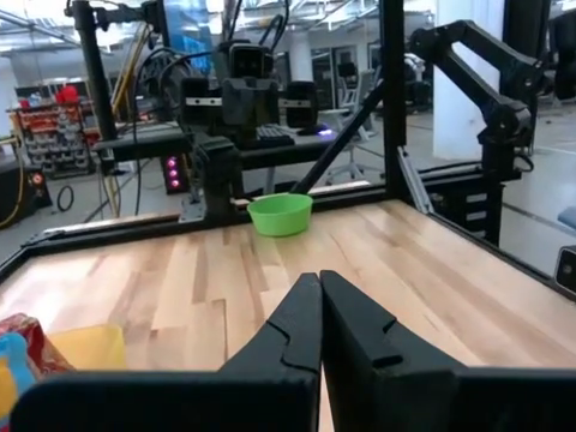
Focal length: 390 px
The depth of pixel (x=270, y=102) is 517 millimetres.
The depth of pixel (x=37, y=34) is 4517 millimetres.
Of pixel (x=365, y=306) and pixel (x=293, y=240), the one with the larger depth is pixel (x=293, y=240).
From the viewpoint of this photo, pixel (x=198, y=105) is 523 millimetres away.
